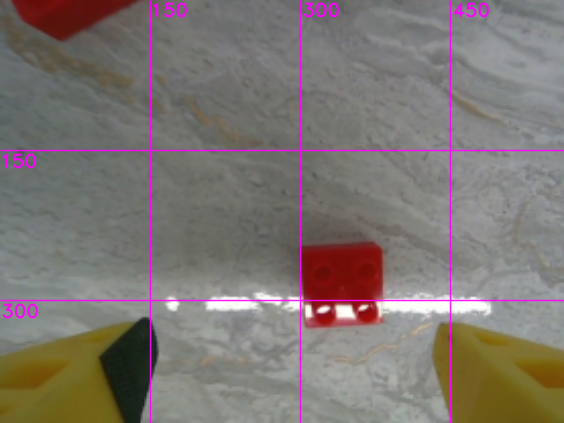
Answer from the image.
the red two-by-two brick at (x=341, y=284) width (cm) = 3.2
